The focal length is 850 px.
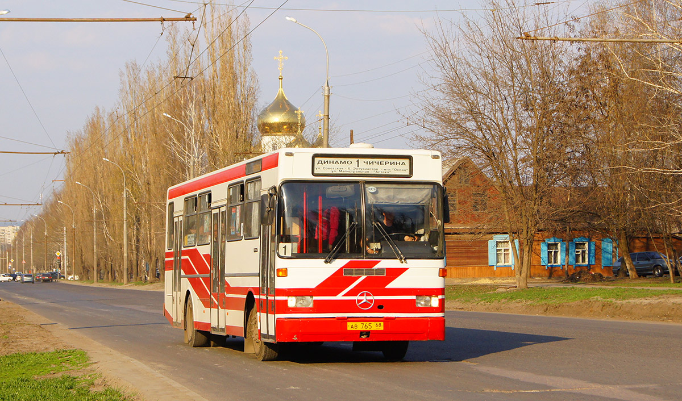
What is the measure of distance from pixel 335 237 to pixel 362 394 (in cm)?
305

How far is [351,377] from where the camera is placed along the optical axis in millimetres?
10789

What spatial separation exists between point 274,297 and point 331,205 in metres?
1.50

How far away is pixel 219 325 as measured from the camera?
14742 millimetres

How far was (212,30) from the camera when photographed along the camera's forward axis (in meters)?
47.5

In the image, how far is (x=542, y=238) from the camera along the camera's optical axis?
184 feet

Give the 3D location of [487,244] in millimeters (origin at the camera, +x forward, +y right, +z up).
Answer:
(58156, 10007, -3000)

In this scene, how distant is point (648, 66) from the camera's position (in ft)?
116

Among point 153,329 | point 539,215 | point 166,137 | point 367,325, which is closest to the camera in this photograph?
point 367,325

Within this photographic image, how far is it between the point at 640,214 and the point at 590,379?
32.9m

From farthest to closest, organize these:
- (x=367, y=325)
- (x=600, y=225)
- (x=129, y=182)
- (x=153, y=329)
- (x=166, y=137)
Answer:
(x=129, y=182) > (x=166, y=137) > (x=600, y=225) > (x=153, y=329) > (x=367, y=325)

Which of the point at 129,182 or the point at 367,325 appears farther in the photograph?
the point at 129,182

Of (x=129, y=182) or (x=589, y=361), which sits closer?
(x=589, y=361)

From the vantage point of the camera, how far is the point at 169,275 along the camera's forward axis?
18.5m

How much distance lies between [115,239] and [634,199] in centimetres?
4925

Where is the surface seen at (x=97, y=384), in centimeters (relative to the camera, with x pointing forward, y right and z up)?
(1045, -298, -225)

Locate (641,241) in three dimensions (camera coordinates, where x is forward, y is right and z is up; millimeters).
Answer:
(59719, 21010, -2842)

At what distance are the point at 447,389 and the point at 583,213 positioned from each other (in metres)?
34.1

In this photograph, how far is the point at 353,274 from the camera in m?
11.8

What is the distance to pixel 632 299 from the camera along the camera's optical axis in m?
24.6

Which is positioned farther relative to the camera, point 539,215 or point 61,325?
point 539,215

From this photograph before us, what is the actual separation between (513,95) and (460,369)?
22633 millimetres

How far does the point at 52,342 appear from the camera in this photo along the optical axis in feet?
56.4
